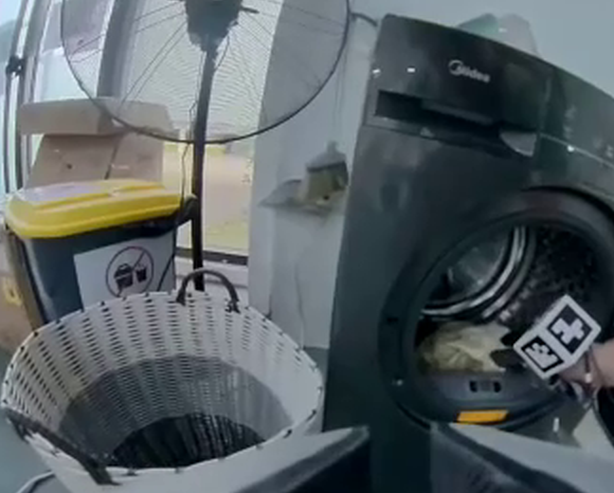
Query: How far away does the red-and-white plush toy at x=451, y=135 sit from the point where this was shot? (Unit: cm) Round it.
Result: The camera can't see the red-and-white plush toy from here.
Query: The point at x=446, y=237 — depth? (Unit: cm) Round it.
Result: It's about 31 cm away.
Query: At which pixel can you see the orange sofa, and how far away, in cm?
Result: I can't answer that: there isn't an orange sofa in the photo.
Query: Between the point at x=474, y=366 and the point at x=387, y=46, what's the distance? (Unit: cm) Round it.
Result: Roughly 50 cm.
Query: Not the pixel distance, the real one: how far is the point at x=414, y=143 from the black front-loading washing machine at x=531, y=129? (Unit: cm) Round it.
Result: Roughly 14 cm.
